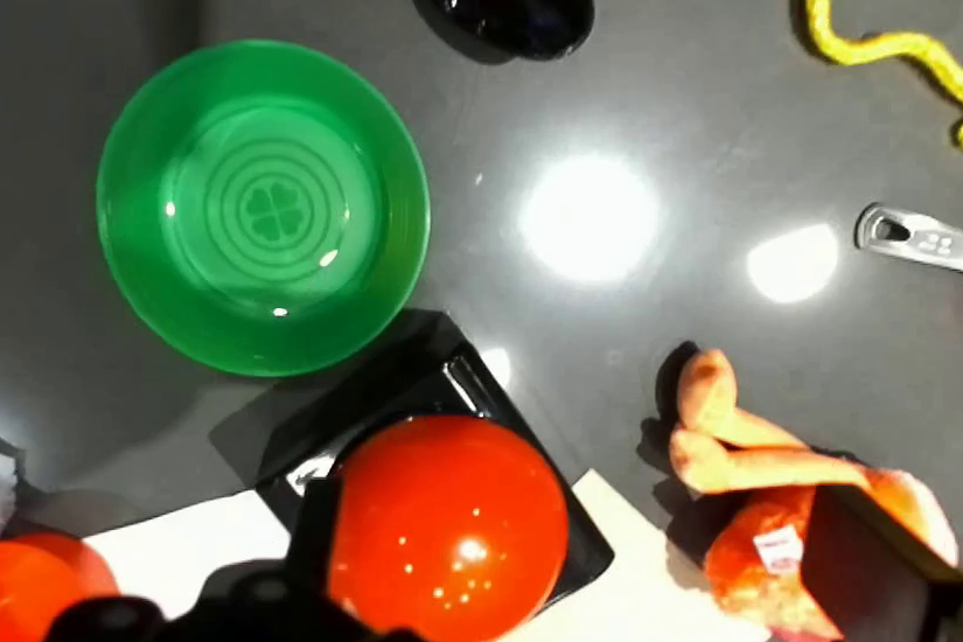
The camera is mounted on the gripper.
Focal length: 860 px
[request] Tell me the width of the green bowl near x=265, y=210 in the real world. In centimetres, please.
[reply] 12.0 cm
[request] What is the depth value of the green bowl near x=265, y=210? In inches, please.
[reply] Roughly 13.9 in.
